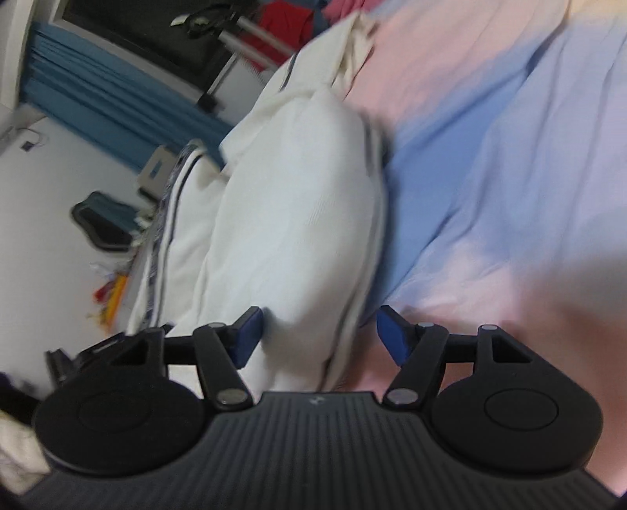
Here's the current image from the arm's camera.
From where the picture was taken, the point at (132, 82) is about 1.40 m away.
From the lens, the point at (164, 173) is about 1.38 m away.
The camera's distance to the point at (230, 66) comes out to 1.50 m.
The range from the camera to the point at (94, 92) is 1.43 m.
